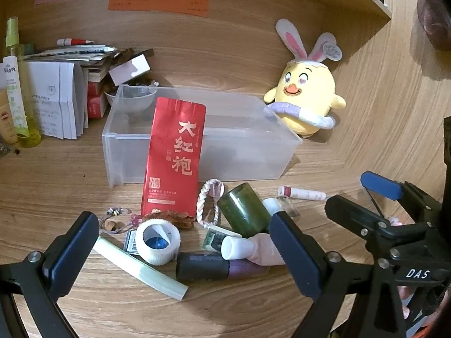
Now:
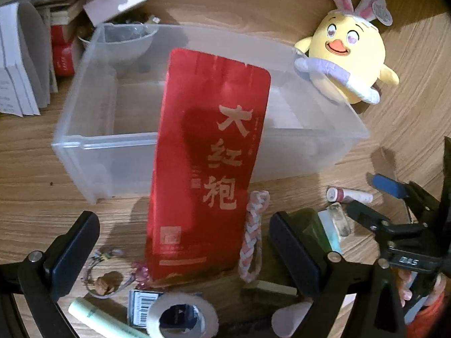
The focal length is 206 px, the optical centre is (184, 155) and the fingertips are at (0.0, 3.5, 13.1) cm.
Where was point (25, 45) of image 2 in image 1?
[74, 90]
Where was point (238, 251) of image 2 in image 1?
[195, 204]
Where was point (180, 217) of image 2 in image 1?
[160, 174]
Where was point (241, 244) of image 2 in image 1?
[197, 199]
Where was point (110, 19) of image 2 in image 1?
[126, 82]
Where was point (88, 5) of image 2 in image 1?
[112, 71]
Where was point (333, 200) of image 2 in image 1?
[282, 194]
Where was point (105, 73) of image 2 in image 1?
[122, 118]
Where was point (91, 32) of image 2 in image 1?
[113, 89]
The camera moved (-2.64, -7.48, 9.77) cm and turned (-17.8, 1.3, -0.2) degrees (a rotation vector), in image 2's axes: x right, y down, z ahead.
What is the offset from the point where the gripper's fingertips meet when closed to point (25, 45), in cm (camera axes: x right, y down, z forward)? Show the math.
In image 1: (74, 90)
Lens distortion: too large to triangulate
Depth ≈ 12.3 cm
Right of the camera ≈ -14.3 cm
Down from the camera ≈ -9.9 cm
From the fingertips = (right, down, depth) - fingertips = (-14.3, -9.9, 12.3) - (0.0, 3.5, 13.1) = (-14.3, -13.4, -0.8) cm
Is that point where the fingertips would close? no
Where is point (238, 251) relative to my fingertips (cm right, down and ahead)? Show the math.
In image 1: (195, 204)
Lens distortion: too large to triangulate
Depth ≈ 11.2 cm
Right of the camera ≈ 3.3 cm
Down from the camera ≈ 5.9 cm
From the fingertips = (right, down, depth) - fingertips = (3.3, 5.9, 11.2) - (0.0, 3.5, 13.1) = (3.3, 2.4, -1.9) cm
Is that point where the fingertips would close? maybe
